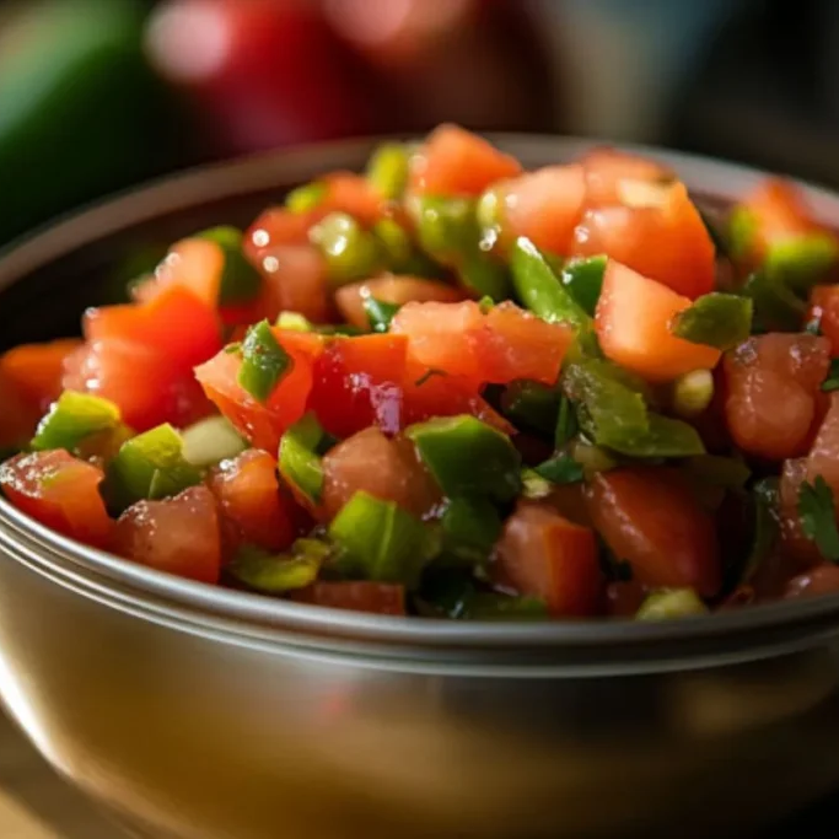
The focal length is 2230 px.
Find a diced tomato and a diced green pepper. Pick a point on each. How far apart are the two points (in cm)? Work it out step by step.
Diced tomato: at (655, 238), depth ≈ 27.7 cm
Diced green pepper: at (468, 457), depth ≈ 25.7 cm
Difference across the image ≈ 3.7 cm
Depth difference = 27.7 - 25.7 = 2.0 cm
Straight-line distance = √(difference across the image² + depth difference²) = √(3.7² + 2.0²) = 4.2 cm
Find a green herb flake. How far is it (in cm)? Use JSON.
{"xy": [821, 520], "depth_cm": 25.4}
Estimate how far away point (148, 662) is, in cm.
24.2
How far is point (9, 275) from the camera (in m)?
0.305
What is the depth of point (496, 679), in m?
0.228
